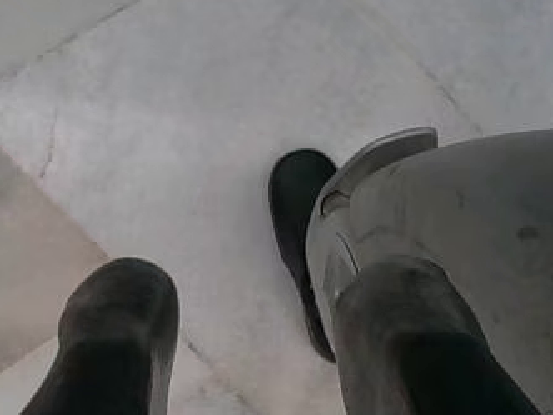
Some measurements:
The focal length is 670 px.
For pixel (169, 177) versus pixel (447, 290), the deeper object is pixel (169, 177).
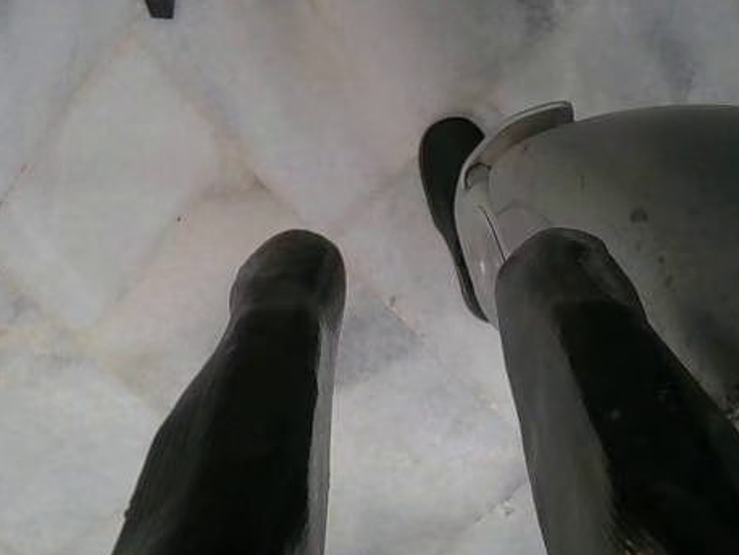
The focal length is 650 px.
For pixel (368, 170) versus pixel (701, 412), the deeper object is pixel (368, 170).
